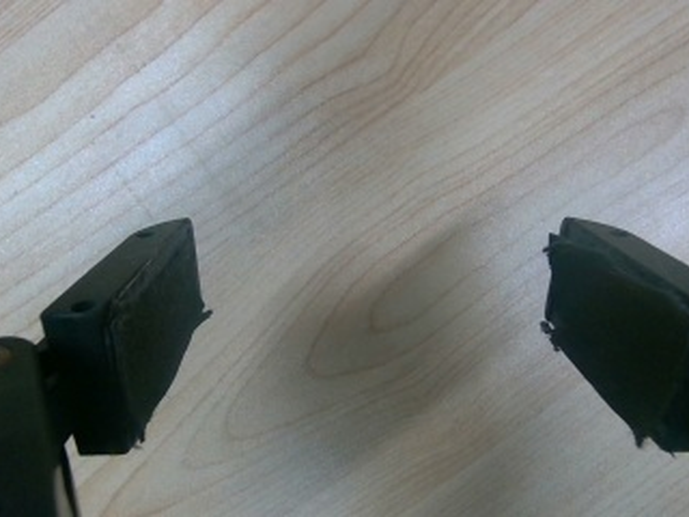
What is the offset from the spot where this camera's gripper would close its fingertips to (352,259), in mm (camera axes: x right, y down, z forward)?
(-2, 5, 25)

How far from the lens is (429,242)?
132 mm

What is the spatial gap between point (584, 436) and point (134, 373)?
0.118m

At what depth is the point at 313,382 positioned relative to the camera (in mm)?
132

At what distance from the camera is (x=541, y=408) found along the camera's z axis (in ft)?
0.424

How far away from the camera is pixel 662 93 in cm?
13.0

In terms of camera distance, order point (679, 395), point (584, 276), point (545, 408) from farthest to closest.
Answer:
point (545, 408)
point (584, 276)
point (679, 395)

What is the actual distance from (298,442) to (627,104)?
0.133m

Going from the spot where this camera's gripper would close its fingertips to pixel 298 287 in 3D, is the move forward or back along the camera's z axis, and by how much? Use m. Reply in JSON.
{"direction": "forward", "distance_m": 0.025}

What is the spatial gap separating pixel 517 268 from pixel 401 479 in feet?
0.221

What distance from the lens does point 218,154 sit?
0.135 m

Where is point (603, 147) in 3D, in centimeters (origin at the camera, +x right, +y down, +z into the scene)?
(7.2, -3.1, 13.0)

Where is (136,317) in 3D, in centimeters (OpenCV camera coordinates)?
(-3.4, 1.0, 7.6)

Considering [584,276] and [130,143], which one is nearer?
[584,276]

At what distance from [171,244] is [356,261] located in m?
0.054

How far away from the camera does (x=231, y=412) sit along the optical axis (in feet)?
0.437

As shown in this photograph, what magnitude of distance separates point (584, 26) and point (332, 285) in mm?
102

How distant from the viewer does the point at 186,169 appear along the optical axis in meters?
0.135

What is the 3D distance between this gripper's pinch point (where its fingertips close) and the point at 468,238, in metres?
0.038

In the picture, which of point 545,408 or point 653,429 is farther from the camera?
point 545,408

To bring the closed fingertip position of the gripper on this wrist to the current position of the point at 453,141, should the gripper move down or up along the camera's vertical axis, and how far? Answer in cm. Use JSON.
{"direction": "up", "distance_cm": 2.9}

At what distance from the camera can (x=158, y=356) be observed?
0.279ft

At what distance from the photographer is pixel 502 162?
13.1cm

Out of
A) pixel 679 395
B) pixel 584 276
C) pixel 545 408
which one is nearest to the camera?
pixel 679 395

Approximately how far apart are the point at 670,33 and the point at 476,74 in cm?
5.5

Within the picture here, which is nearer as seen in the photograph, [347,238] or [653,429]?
[653,429]

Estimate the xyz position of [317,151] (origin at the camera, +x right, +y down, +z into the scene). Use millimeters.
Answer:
(-8, -30, 134)
